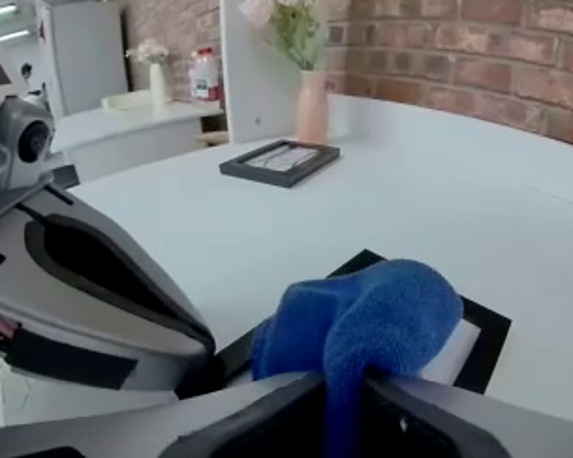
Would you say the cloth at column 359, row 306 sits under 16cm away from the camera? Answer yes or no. Yes.
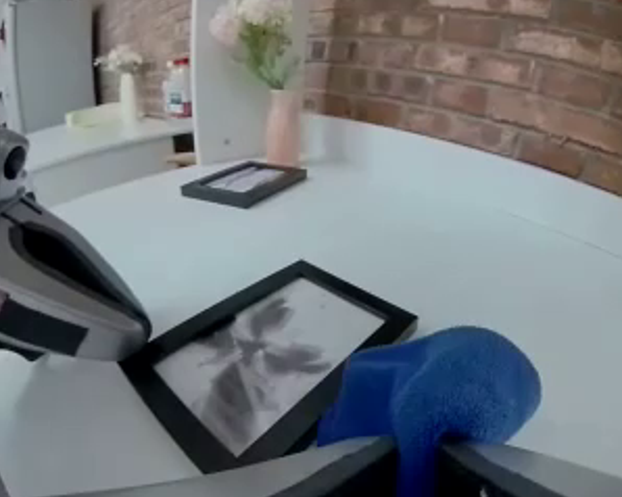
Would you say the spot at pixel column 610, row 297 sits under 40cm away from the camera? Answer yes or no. Yes.
